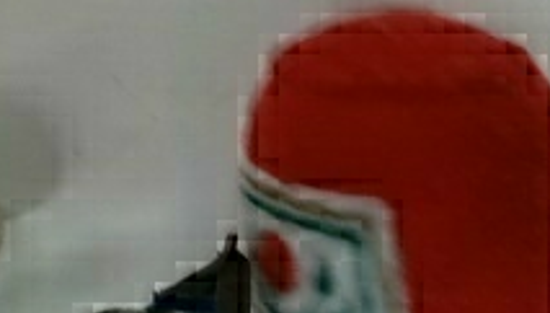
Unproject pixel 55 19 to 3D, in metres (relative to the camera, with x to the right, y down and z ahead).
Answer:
(-0.051, -0.032, 0.184)

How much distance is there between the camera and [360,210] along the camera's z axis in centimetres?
16.2

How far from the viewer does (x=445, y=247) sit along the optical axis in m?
0.164

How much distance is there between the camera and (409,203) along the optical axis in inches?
6.40

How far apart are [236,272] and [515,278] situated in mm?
60

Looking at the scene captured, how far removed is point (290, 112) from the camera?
16.4cm

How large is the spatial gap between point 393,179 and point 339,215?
0.013 meters

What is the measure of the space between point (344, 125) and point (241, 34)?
0.127 ft

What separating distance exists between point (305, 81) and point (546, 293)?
0.217 ft

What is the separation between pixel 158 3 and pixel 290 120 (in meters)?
0.045

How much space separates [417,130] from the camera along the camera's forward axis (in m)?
0.161

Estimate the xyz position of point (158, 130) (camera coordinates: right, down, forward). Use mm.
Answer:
(-28, -6, 191)

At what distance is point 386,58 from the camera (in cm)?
16.2

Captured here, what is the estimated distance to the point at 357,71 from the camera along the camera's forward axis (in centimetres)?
16.2

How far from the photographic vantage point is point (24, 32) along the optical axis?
18.5 centimetres

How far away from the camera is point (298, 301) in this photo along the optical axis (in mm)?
166

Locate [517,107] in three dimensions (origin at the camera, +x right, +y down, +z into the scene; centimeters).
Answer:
(5.0, -1.0, 16.2)

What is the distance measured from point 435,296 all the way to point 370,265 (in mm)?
15
